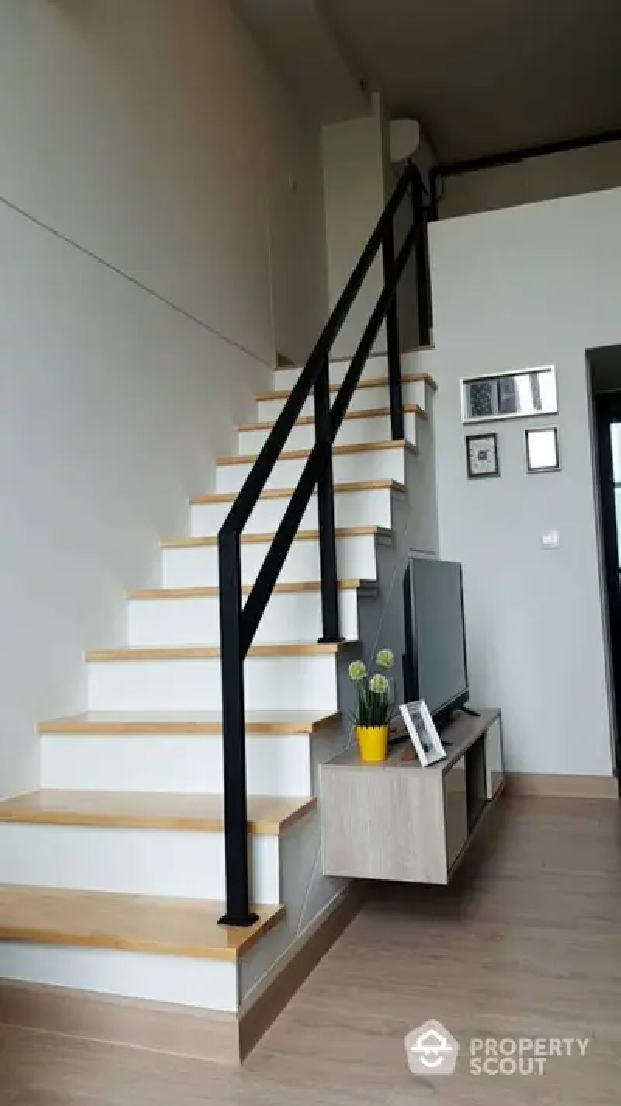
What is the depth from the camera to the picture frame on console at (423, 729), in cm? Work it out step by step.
Edges: (410, 702), (435, 763)
Actual size parallel to the image plane ≈ 17.9 cm
Size in the image = sqrt((435 - 410)^2 + (763 - 702)^2) = 66 px
Focal length ≈ 860 px
Depth = focal length * actual size / size in the image = 860 * 17.9 / 66 = 233.2 cm
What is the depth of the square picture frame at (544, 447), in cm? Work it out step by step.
Edges: (542, 428), (542, 472)
Actual size parallel to the image plane ≈ 20.4 cm
Size in the image = 472 - 428 = 44 px
Depth = focal length * actual size / size in the image = 860 * 20.4 / 44 = 398.7 cm
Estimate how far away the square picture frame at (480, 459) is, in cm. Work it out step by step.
Edges: (482, 434), (482, 479)
Actual size parallel to the image plane ≈ 21.2 cm
Size in the image = 479 - 434 = 45 px
Depth = focal length * actual size / size in the image = 860 * 21.2 / 45 = 405.2 cm
